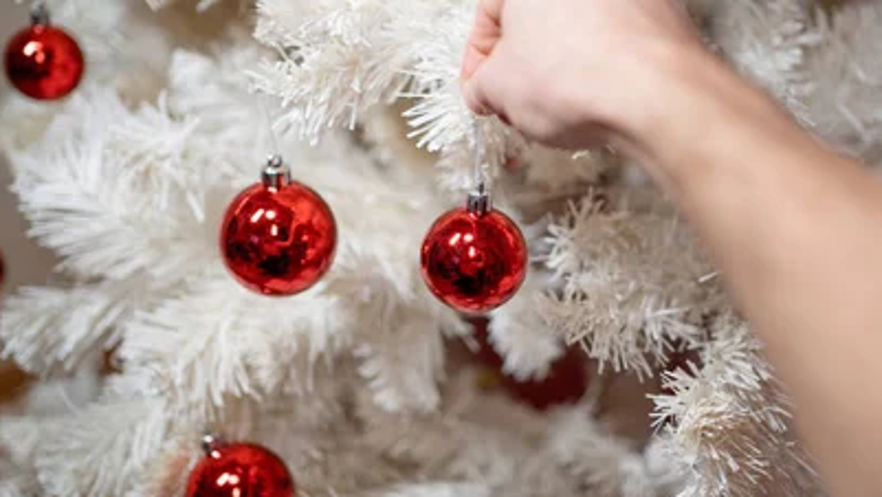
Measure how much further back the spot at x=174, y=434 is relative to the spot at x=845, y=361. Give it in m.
0.362 m.

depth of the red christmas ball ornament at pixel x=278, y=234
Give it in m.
0.797 m.

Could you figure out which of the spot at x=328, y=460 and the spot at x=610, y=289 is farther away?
The spot at x=328, y=460.

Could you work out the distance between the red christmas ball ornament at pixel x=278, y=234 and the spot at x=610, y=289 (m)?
0.168 m.

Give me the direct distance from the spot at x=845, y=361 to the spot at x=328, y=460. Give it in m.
0.466 m.

